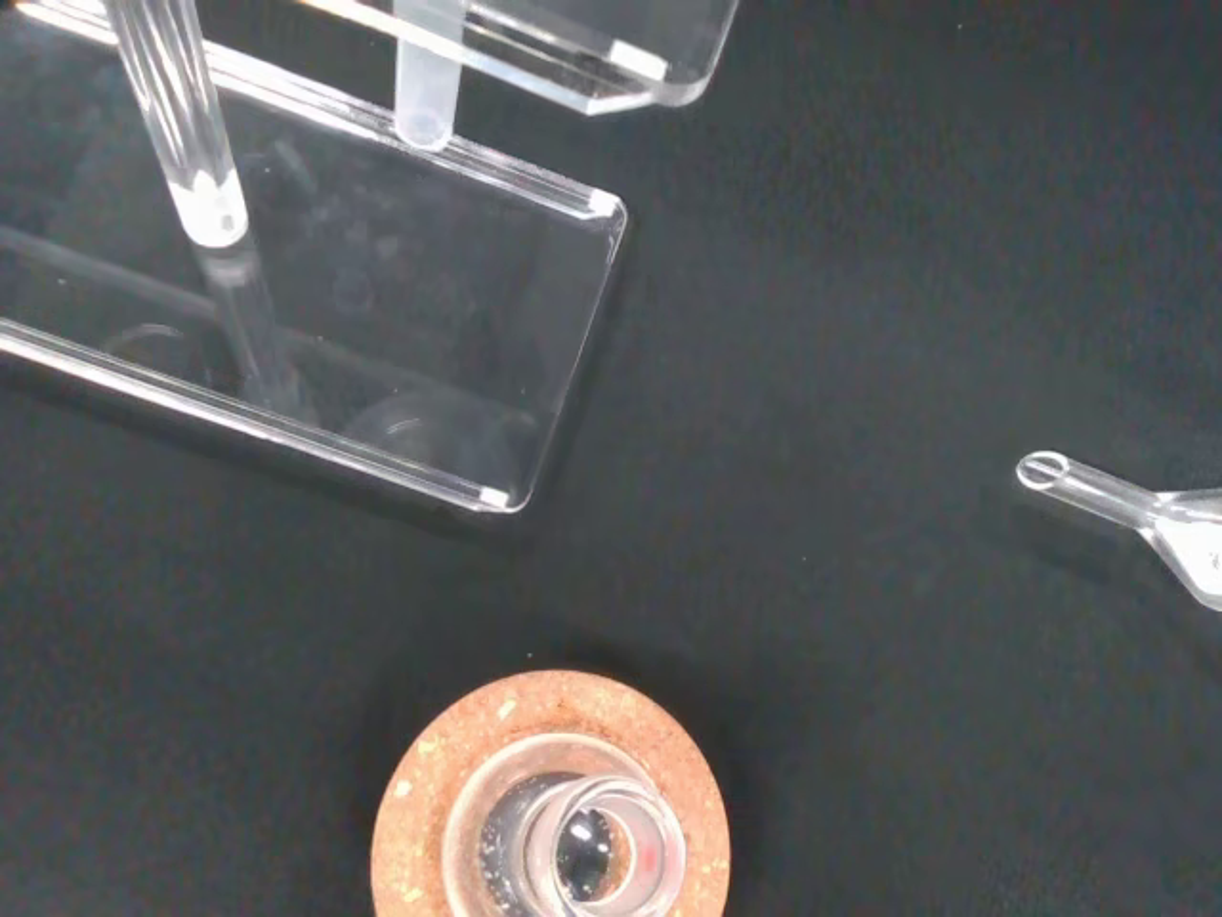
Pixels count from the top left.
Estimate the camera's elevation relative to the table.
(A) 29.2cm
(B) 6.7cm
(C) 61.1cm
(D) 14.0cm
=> A
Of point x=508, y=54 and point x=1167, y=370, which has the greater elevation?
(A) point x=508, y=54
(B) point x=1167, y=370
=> A
